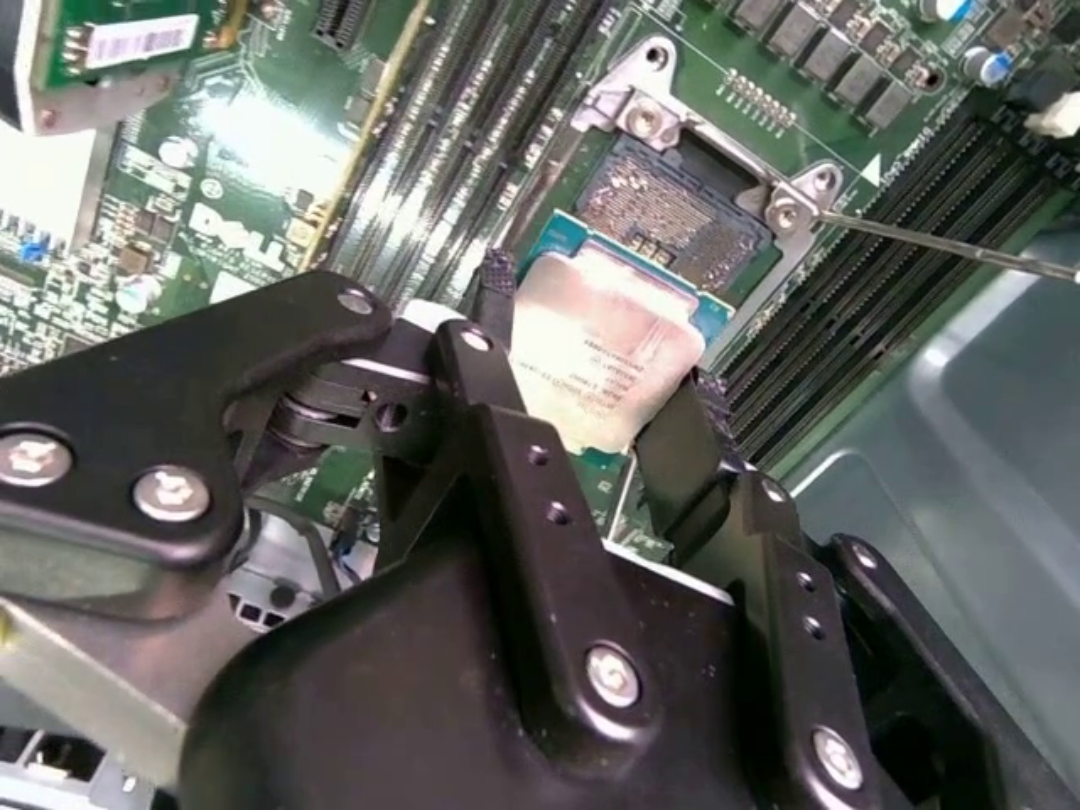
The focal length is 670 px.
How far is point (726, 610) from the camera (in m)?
0.09
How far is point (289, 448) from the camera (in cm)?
9.9
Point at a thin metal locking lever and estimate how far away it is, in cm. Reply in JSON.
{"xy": [954, 247], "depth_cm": 13.8}
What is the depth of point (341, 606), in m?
0.06
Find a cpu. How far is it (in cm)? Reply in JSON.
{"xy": [604, 346], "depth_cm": 14.4}
